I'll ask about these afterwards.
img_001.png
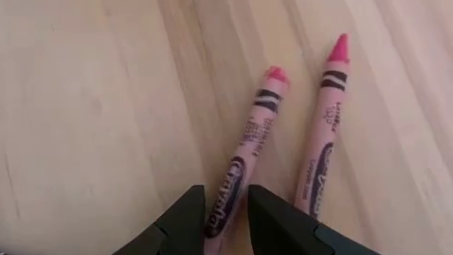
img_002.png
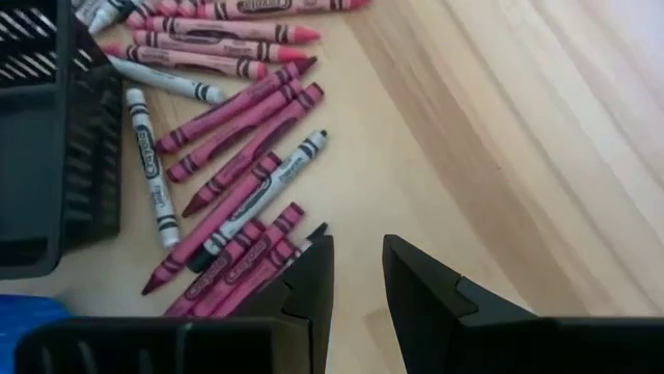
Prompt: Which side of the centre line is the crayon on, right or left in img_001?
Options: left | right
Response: right

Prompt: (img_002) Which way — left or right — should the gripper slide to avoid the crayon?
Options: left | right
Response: right

